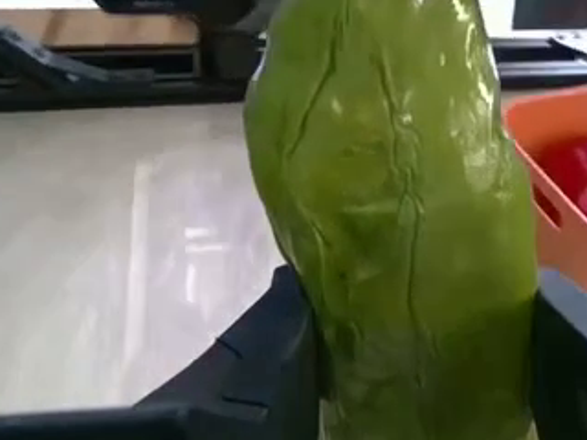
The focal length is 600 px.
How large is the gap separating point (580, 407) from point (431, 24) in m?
0.055

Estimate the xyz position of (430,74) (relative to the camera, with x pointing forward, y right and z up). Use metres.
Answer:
(0.082, 0.020, 0.021)

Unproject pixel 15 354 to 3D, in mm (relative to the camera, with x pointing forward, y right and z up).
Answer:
(341, -145, -71)

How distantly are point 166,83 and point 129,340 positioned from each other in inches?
9.48

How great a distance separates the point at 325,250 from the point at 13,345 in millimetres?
306

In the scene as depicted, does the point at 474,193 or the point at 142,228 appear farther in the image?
the point at 142,228

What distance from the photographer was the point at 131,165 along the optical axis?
45.6 centimetres

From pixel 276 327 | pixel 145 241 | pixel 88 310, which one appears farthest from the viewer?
pixel 145 241

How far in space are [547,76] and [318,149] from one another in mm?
521

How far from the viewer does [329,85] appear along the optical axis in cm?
8.4

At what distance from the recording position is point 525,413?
90mm

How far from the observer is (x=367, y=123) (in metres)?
0.083

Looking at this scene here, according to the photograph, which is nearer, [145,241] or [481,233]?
[481,233]

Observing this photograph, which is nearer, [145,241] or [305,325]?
[305,325]

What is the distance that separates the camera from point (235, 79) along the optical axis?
51.4 cm

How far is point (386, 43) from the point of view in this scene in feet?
0.267

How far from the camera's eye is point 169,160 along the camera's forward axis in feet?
1.509

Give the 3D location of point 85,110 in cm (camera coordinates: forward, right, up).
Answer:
(50.7, -16.6, 8.9)

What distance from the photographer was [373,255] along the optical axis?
85 mm

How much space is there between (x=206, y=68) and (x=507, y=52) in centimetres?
29.0

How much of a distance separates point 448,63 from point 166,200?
36.2cm

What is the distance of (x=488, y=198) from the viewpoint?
3.26 inches

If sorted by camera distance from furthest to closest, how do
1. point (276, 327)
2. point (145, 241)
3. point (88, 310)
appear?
point (145, 241)
point (88, 310)
point (276, 327)
